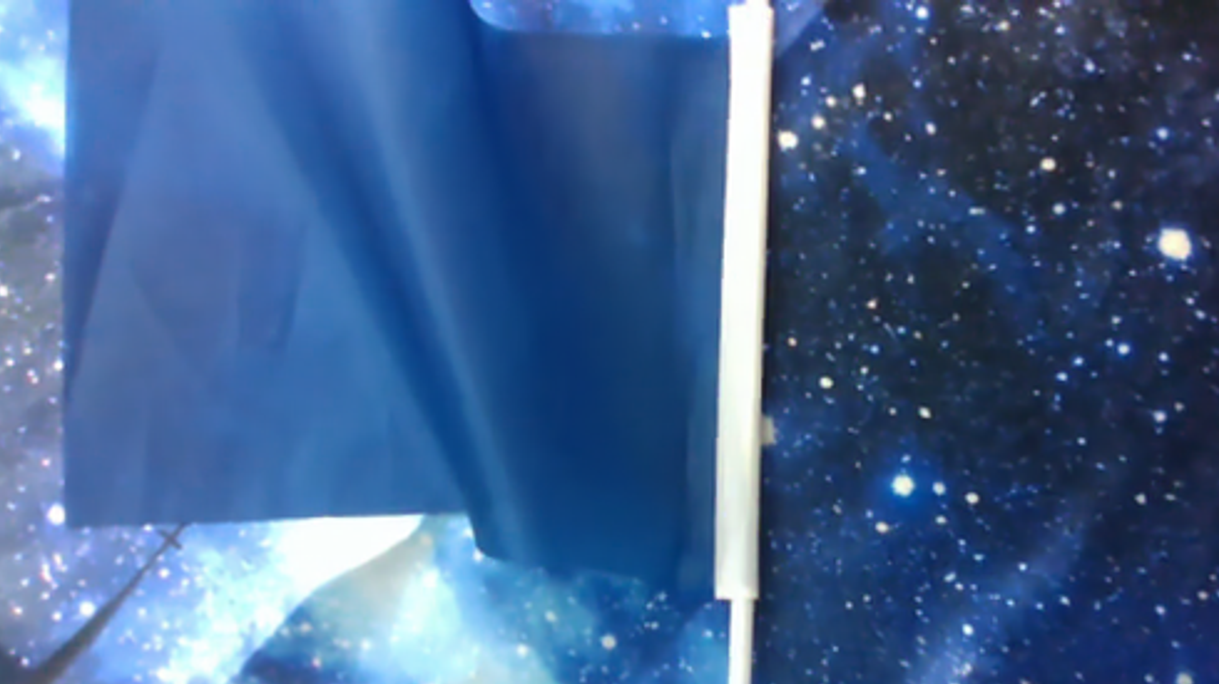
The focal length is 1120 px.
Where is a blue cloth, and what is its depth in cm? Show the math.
Pixel: (396, 190)
Edge pixels: (65, 277), (718, 298)
Size in the image = sqrt((718 - 65)^2 + (298 - 277)^2) = 653 px
Real size: about 15.9 cm
Distance from the camera = focal length * real size / size in the image = 1120 * 15.9 / 653 = 27.3 cm
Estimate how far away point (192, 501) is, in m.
0.271
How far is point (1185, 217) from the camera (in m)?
0.280
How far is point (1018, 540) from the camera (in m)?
0.274
